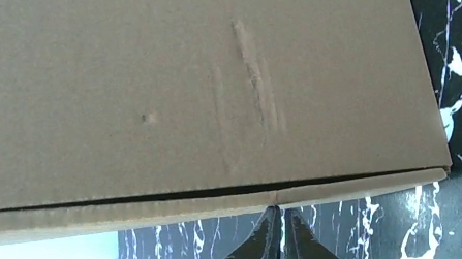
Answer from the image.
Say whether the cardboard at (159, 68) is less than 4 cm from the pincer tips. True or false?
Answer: False.
